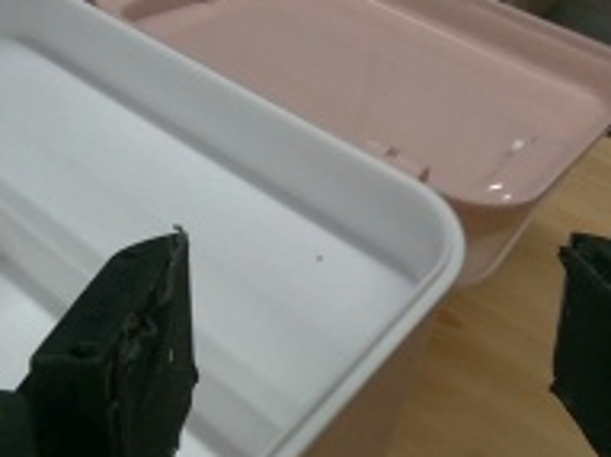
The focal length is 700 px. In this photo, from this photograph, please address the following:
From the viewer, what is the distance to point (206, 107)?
0.220 m

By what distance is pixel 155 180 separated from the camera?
0.219m

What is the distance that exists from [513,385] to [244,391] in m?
0.167

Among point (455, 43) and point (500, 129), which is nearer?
point (500, 129)

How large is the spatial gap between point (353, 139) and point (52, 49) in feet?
0.379

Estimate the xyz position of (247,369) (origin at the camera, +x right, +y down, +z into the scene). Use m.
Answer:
(-0.014, 0.035, 0.173)

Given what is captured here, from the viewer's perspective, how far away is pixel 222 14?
32.4cm

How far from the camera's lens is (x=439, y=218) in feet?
0.577

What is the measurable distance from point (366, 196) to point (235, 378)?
62 millimetres

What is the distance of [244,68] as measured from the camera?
290mm

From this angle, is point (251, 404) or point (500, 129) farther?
point (500, 129)

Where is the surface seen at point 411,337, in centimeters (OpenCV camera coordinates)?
(2.4, 2.5, 15.8)

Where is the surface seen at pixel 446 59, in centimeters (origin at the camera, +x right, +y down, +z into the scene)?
(6.3, -7.6, 31.3)

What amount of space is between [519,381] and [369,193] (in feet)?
0.489

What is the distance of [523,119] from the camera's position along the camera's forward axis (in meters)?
0.283

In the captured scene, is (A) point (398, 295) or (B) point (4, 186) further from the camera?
(B) point (4, 186)

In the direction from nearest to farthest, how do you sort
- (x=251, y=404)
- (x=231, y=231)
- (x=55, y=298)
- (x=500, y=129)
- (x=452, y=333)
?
(x=251, y=404) → (x=55, y=298) → (x=231, y=231) → (x=500, y=129) → (x=452, y=333)

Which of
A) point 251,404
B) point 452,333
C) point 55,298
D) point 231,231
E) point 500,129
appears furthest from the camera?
point 452,333

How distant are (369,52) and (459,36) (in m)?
0.047

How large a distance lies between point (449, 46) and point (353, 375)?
0.721 feet

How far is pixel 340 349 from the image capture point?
17.8cm

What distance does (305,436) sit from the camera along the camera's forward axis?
0.443ft

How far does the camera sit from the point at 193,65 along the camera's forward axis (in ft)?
0.716
